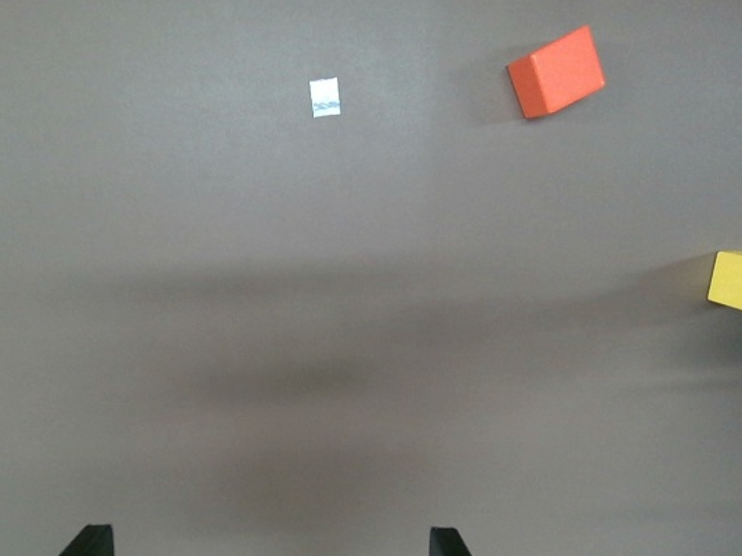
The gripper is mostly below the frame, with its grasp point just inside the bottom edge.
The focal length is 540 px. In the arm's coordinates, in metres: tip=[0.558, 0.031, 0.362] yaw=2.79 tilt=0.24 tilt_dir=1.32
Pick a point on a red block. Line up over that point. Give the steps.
Red block: at (561, 73)
Where the gripper would land: (286, 280)
Gap right in the image ≈ 0.226 m
Gap up in the image ≈ 0.171 m
Image right, in the arm's axes = (cos(yaw), sin(yaw)) = (cos(2.79), sin(2.79)) = (-0.939, 0.344)
Image up, in the arm's axes = (-sin(yaw), cos(yaw)) = (-0.344, -0.939)
Move = gap right × image right + gap up × image up = 0.226 × (-0.939, 0.344) + 0.171 × (-0.344, -0.939) = (-0.271, -0.083) m
New position = tip + move = (0.558, 0.031) + (-0.271, -0.083) = (0.287, -0.052) m
Distance to move = √((-0.271)² + (-0.083)²) = 0.283 m
Lined up already (within 0.02 m)? 0.283 ≥ 0.02, so no
